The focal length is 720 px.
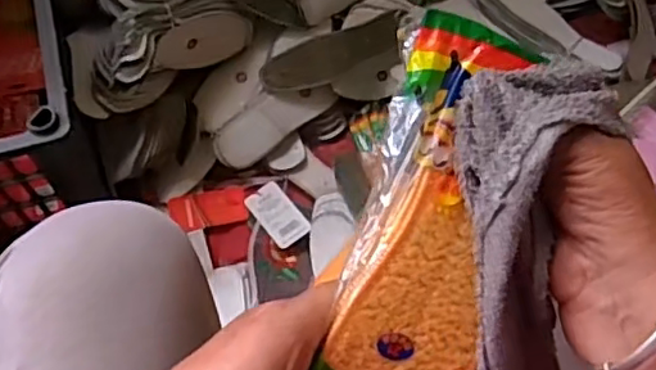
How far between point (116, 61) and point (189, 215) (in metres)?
0.212

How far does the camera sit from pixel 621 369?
0.975 ft

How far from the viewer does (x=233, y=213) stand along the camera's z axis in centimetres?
92.1

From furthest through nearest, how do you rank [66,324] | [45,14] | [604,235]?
[45,14] > [66,324] > [604,235]

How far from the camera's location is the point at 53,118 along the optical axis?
0.665 metres

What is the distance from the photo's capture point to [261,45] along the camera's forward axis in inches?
37.94

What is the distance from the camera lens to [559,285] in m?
0.314

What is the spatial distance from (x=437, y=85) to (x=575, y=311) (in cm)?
11.7

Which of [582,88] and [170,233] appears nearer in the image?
[582,88]

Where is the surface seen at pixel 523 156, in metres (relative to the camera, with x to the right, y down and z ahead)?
(0.081, -0.012, 0.290)

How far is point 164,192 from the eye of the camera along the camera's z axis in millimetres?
913

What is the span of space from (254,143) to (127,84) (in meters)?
0.191

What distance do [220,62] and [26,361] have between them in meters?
0.611

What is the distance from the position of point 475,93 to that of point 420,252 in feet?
0.243

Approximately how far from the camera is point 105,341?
41.8 cm

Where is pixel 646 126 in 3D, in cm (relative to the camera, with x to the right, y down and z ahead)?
(42.7, -7.7, 92.1)

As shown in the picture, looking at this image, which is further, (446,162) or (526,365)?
(526,365)

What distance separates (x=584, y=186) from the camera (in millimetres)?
296

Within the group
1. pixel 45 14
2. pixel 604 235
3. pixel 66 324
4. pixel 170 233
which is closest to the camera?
pixel 604 235

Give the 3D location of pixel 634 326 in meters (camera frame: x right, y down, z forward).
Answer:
(0.129, 0.059, 0.297)

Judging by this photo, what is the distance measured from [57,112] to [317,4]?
0.396 metres

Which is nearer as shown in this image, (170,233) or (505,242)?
(505,242)

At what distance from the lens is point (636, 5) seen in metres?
1.002
